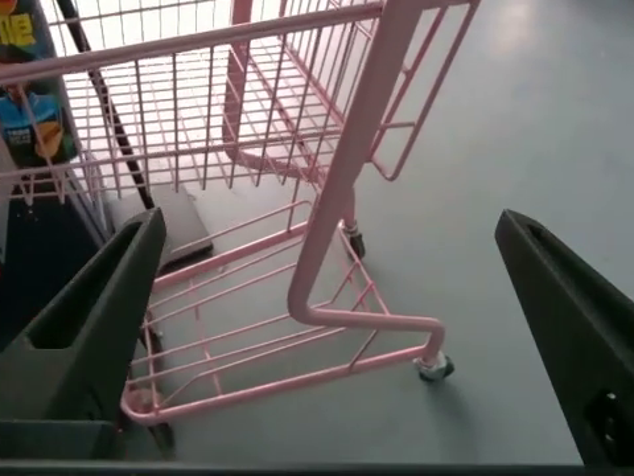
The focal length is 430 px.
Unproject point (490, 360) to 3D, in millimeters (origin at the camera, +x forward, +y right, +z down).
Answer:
(962, 374, 266)

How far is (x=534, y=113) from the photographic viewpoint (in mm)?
1584

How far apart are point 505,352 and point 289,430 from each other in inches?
19.67

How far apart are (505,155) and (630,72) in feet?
2.881

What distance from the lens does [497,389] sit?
91.9cm

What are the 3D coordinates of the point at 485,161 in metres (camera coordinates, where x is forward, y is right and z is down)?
(1.397, 0.526, -0.239)

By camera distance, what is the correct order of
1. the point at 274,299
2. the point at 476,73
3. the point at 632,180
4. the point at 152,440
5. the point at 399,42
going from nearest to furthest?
the point at 399,42 < the point at 152,440 < the point at 274,299 < the point at 632,180 < the point at 476,73

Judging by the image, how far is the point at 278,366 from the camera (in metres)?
0.905

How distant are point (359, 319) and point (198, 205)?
75.4cm

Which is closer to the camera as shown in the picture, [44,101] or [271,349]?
[44,101]

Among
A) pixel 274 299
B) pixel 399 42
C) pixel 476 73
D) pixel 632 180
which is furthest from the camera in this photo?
pixel 476 73

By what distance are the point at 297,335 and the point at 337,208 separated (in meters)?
0.566

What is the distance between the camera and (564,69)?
180.2 cm

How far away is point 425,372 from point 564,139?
105.1 centimetres

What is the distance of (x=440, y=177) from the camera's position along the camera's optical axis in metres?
1.336

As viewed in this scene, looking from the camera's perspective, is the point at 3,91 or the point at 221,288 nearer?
the point at 3,91

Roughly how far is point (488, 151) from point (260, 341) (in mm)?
973

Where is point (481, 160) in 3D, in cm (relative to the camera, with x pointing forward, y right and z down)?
(140.0, 51.5, -24.4)

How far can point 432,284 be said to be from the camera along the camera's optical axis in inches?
42.74

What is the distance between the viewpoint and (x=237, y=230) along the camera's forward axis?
1173mm

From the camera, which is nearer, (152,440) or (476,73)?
(152,440)

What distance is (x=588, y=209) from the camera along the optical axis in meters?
1.292

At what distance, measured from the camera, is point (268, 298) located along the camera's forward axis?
40.61 inches
